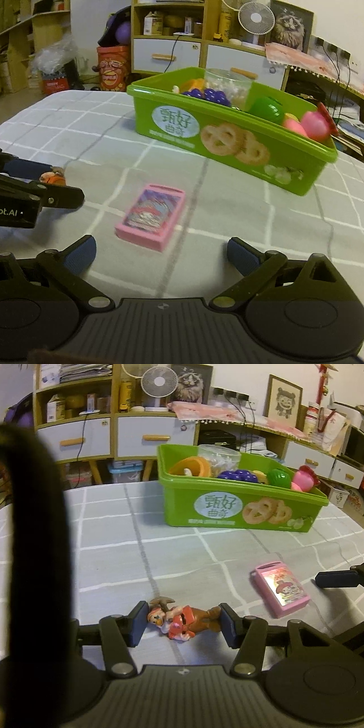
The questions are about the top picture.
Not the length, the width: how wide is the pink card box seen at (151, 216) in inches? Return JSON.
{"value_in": 1.5}
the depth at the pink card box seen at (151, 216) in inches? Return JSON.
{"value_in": 6.2}
